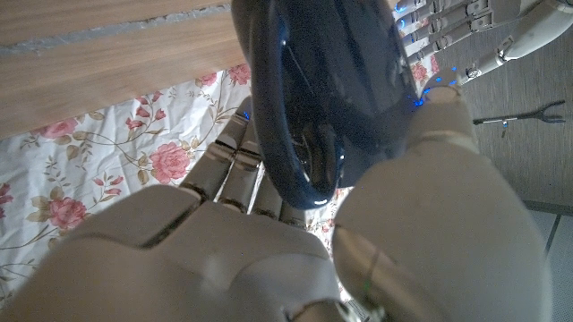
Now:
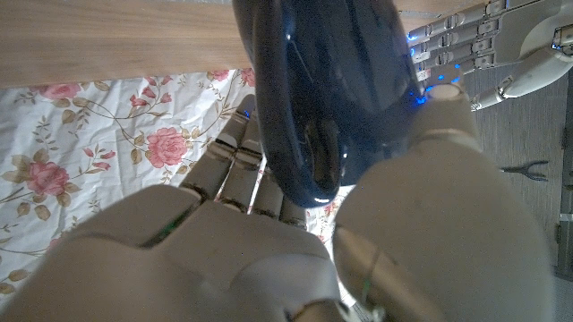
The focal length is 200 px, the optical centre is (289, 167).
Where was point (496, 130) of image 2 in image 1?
[506, 75]
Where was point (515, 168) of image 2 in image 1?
[529, 114]
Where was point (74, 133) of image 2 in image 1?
[81, 166]
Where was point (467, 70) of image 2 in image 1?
[464, 34]
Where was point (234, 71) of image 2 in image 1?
[221, 72]
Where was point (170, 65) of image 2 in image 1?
[158, 82]
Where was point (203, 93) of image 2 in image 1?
[195, 102]
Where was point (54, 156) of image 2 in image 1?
[68, 192]
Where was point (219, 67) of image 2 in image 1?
[207, 72]
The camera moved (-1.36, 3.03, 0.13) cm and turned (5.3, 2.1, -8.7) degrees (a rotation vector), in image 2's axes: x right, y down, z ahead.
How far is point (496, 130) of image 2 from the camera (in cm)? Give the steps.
Same point in image 1: (506, 75)
Lens distortion: small, but non-square pixels can throw off triangulation
Depth: about 147.7 cm
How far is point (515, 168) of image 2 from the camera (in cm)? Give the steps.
Same point in image 1: (529, 114)
Lens distortion: small
Without the rotation = (529, 114) rotated by (-5.3, -2.1, 8.7) degrees = (513, 169)
Disparity in x = 513 - 515 = -2 px, too small to triangulate
Depth: about 142.7 cm
